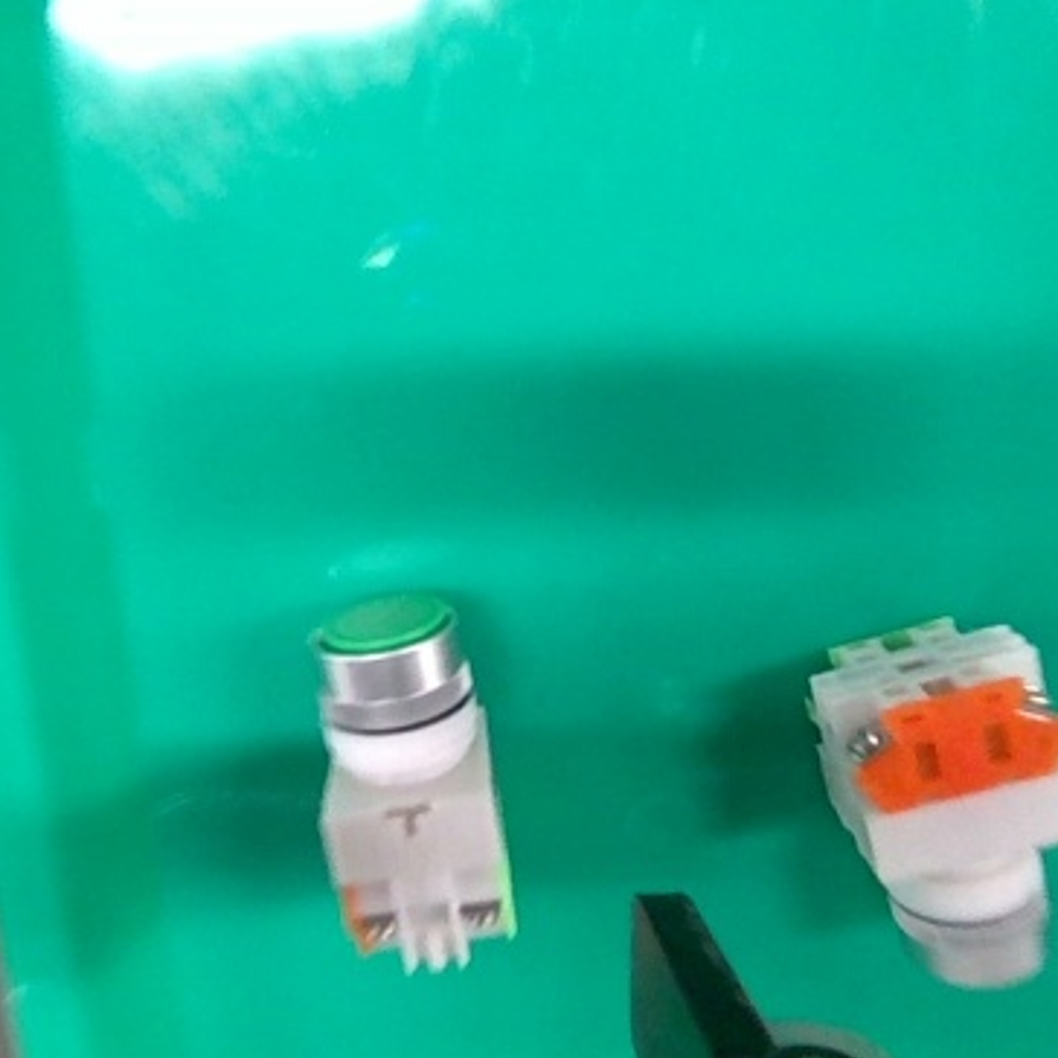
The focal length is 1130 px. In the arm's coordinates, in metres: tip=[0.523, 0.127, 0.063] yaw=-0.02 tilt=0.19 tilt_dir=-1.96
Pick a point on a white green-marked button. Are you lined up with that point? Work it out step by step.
White green-marked button: pixel (408, 786)
Going straight down, the gripper lands at: (333, 845)
Offset right in the picture ≈ 0.014 m
Offset up in the picture ≈ 0.010 m
Picture right, in the arm's axes = (cos(yaw), sin(yaw)) = (cos(-0.02), sin(-0.02)) = (1.000, -0.020)
Picture up, in the arm's axes = (-sin(yaw), cos(yaw)) = (0.020, 1.000)
Move = offset right · picture right + offset up · picture up = 0.014 · (1.000, -0.020) + 0.010 · (0.020, 1.000) = (0.014, 0.010) m
Target = tip + move = (0.523, 0.127) + (0.014, 0.010) = (0.537, 0.137) m
Length of the move = √(0.014² + 0.010²) = 0.017 m
Lined up (within 0.02 m)? 0.017 < 0.02, so yes
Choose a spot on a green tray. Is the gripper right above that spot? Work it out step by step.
Green tray: pixel (600, 274)
Going straight down, the gripper lands at: (333, 845)
Offset right in the picture ≈ 0.047 m
Offset up in the picture ≈ 0.096 m
Picture right, in the arm's axes = (cos(yaw), sin(yaw)) = (cos(-0.02), sin(-0.02)) = (1.000, -0.020)
Picture up, in the arm's axes = (-sin(yaw), cos(yaw)) = (0.020, 1.000)
Move = offset right · picture right + offset up · picture up = 0.047 · (1.000, -0.020) + 0.096 · (0.020, 1.000) = (0.049, 0.095) m
Target = tip + move = (0.523, 0.127) + (0.049, 0.095) = (0.572, 0.222) m
Length of the move = √(0.049² + 0.095²) = 0.107 m
Lined up (within 0.02 m)? 0.107 ≥ 0.02, so no
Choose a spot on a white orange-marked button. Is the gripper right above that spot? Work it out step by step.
White orange-marked button: pixel (951, 786)
Going straight down, the gripper lands at: (333, 845)
Offset right in the picture ≈ 0.108 m
Offset up in the picture ≈ 0.009 m
Picture right, in the arm's axes = (cos(yaw), sin(yaw)) = (cos(-0.02), sin(-0.02)) = (1.000, -0.020)
Picture up, in the arm's axes = (-sin(yaw), cos(yaw)) = (0.020, 1.000)
Move = offset right · picture right + offset up · picture up = 0.108 · (1.000, -0.020) + 0.009 · (0.020, 1.000) = (0.108, 0.007) m
Target = tip + move = (0.523, 0.127) + (0.108, 0.007) = (0.631, 0.134) m
Length of the move = √(0.108² + 0.007²) = 0.108 m
Lined up (within 0.02 m)? 0.108 ≥ 0.02, so no
